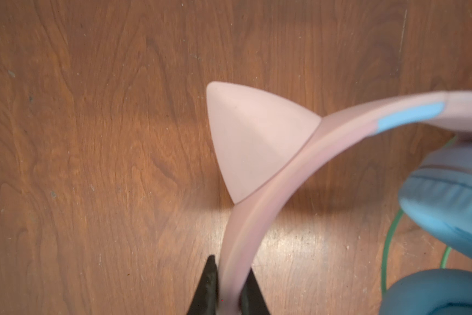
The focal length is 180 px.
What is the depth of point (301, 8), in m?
0.18
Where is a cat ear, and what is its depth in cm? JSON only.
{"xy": [262, 127], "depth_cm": 6.7}
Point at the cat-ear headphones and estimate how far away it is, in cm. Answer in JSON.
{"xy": [273, 141], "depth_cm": 6.5}
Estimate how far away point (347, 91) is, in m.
0.19
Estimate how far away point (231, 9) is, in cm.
17.6
